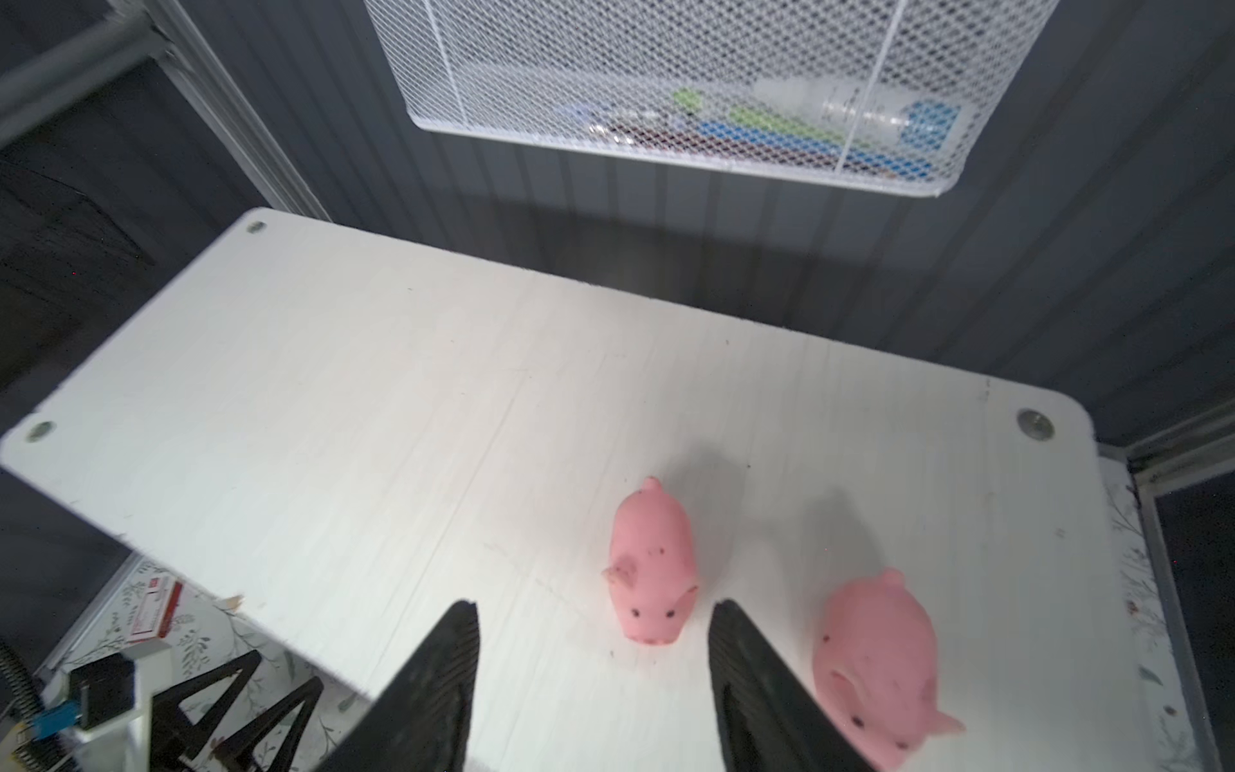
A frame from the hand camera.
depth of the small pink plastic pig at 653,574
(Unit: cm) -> The z-distance from the camera to the small pink plastic pig at 653,574 is 14.3 cm.
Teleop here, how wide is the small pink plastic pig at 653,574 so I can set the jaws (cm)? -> The true width of the small pink plastic pig at 653,574 is 3.0 cm.
